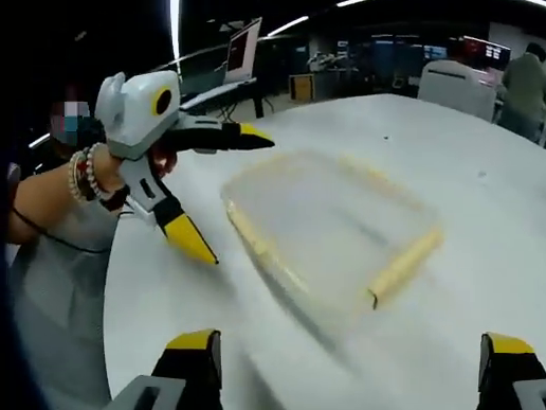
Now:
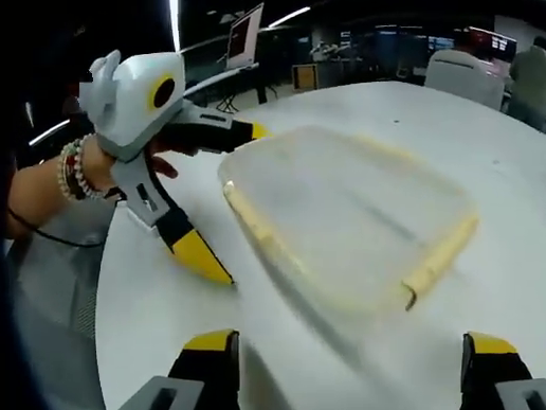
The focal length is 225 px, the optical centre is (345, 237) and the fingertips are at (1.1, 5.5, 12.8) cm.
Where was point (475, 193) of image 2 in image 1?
[452, 206]
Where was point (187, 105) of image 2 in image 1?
[183, 116]
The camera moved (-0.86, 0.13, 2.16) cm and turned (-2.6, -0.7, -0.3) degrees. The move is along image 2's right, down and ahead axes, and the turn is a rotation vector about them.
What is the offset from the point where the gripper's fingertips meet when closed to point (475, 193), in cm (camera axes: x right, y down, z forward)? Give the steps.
In image 1: (452, 206)
Lens distortion: too large to triangulate
Depth by eye ≈ 23.5 cm
Right of the camera ≈ 15.7 cm
Down from the camera ≈ -5.3 cm
From the fingertips = (right, down, depth) - fingertips = (15.7, -5.3, 23.5) - (1.1, 5.5, 12.8) = (14.6, -10.8, 10.7) cm
If I closed now, would that point be between the fingertips? no
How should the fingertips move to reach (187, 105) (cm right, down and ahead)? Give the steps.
In image 1: (183, 116)
Lens distortion: too large to triangulate
Depth by eye ≈ 14.5 cm
Right of the camera ≈ -14.9 cm
Down from the camera ≈ -12.4 cm
From the fingertips = (right, down, depth) - fingertips = (-14.9, -12.4, 14.5) - (1.1, 5.5, 12.8) = (-16.0, -17.9, 1.7) cm
If I closed now, would that point be between the fingertips? no
